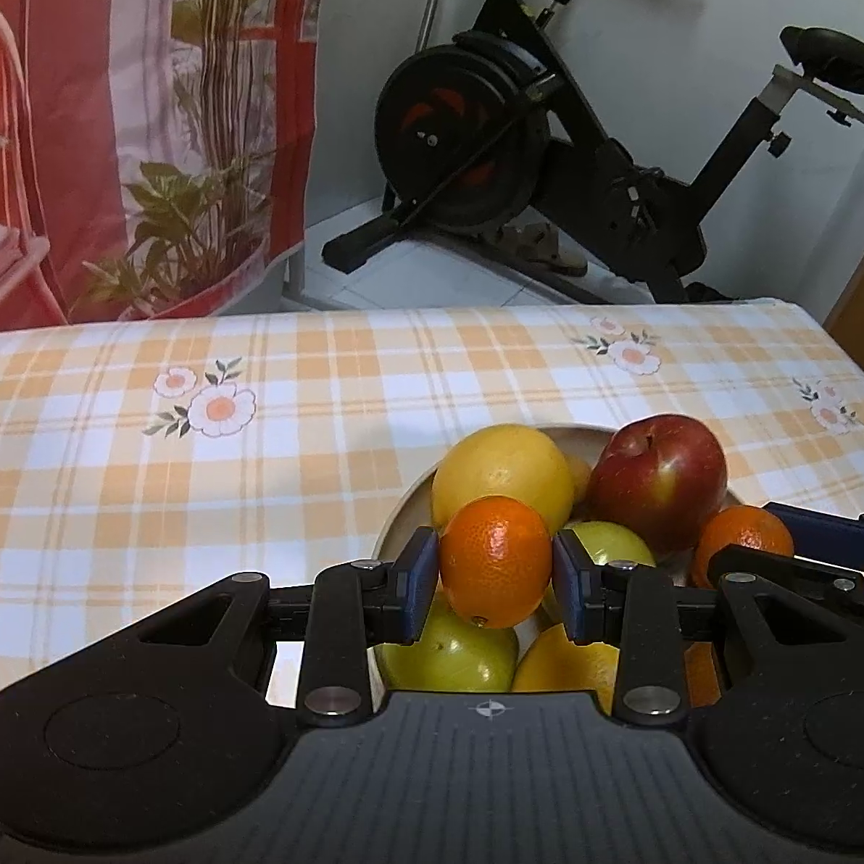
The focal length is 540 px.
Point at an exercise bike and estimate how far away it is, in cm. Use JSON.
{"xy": [468, 152], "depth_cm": 111.8}
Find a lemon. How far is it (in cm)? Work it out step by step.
Pixel: (517, 463)
Endpoints: (435, 474), (572, 481)
Span in pixels = √((572 − 435)² + (481 − 474)²) = 137 px
Physical span ≈ 5.5 cm
Depth = focal length × physical span / span in pixels = 540 × 5.5 / 137 = 21.7 cm
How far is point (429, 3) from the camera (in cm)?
114.1
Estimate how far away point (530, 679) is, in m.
0.158
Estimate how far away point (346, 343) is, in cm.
32.1
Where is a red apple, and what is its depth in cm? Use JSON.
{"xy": [657, 479], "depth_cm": 21.2}
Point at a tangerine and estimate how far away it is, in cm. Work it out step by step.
Pixel: (496, 544)
Endpoints: (495, 495), (495, 628)
Span in pixels = 628 − 495 = 133 px
Physical span ≈ 3.8 cm
Depth = focal length × physical span / span in pixels = 540 × 3.8 / 133 = 15.4 cm
